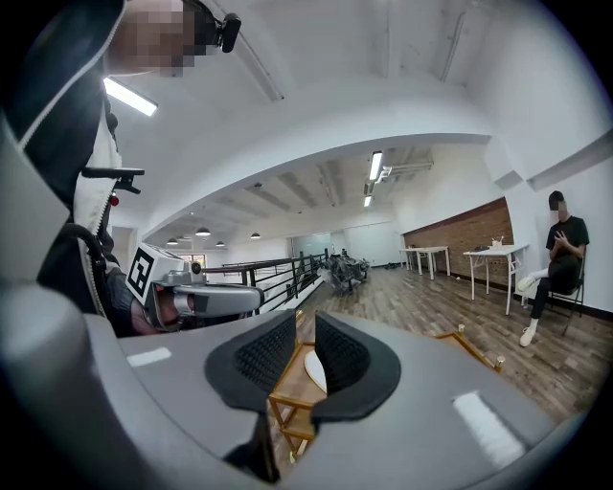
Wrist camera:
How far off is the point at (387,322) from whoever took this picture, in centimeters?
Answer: The camera is 163.8 centimeters from the point at (387,322).
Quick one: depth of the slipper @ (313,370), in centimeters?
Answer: Roughly 38.0 centimeters from the viewpoint.
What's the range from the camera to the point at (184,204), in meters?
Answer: That's 2.199 meters.
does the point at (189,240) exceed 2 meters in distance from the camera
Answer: yep
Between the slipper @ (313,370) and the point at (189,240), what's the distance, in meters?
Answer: They're about 6.891 meters apart.
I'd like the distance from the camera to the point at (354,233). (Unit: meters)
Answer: Around 5.885 meters.
